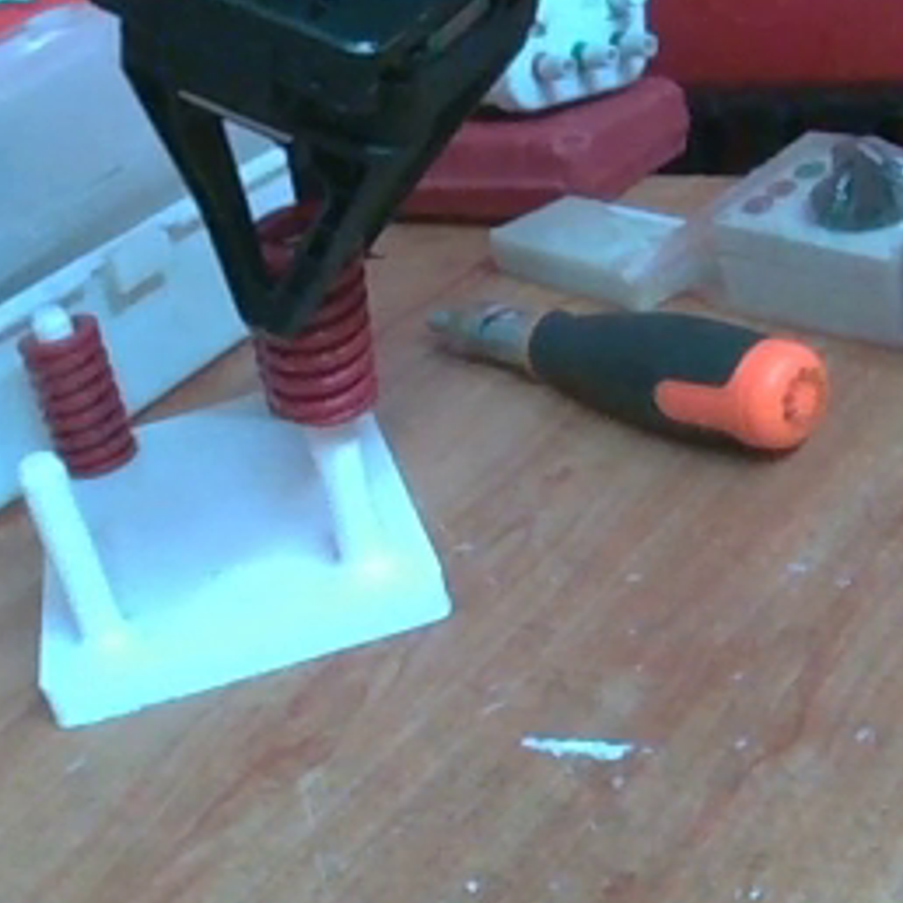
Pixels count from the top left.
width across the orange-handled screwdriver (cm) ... 3
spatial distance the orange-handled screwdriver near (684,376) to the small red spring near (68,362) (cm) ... 21
